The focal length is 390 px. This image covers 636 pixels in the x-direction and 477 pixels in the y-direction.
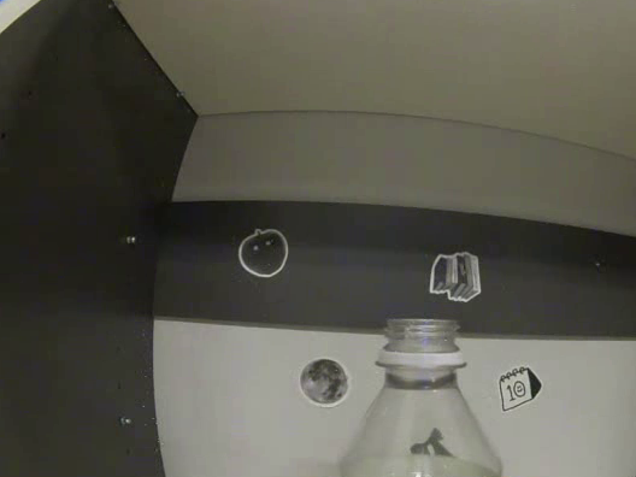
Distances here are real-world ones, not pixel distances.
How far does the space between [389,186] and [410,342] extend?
212 millimetres

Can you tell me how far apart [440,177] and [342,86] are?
120 mm

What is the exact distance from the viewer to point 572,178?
0.962 feet

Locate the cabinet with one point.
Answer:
(51, 276)

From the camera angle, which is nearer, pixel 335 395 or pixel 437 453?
pixel 437 453

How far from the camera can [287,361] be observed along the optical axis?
0.29 m

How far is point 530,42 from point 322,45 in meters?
0.14

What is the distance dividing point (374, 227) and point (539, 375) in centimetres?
19.7

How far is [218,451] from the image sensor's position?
0.28m

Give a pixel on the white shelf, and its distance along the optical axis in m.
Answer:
(233, 420), 0.282 m

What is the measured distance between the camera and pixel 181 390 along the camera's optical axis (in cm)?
29.1

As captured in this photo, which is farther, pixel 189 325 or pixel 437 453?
pixel 189 325

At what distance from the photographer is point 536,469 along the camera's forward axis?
0.24 meters

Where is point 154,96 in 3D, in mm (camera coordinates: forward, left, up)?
(272, 136, 133)

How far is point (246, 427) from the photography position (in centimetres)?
27.9

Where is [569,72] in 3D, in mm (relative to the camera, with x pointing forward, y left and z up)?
(221, -168, 155)

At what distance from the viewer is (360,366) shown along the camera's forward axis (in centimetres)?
27.9

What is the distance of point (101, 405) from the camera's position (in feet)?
0.72
